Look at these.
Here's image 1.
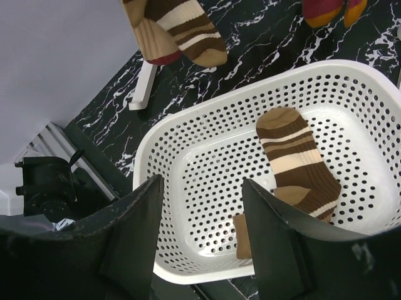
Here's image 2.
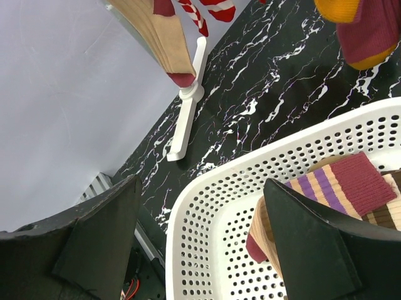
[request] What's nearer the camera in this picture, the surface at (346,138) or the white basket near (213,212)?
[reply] the surface at (346,138)
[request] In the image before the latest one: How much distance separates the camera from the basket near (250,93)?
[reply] roughly 36.4 centimeters
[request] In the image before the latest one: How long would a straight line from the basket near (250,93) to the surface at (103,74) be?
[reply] roughly 47.6 centimeters
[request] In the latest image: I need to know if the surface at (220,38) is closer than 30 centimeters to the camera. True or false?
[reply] false
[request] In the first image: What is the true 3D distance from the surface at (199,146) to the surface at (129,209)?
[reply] roughly 34.8 centimeters
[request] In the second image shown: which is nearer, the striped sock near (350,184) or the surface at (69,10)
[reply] the striped sock near (350,184)
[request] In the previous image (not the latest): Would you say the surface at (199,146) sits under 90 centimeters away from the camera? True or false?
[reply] true
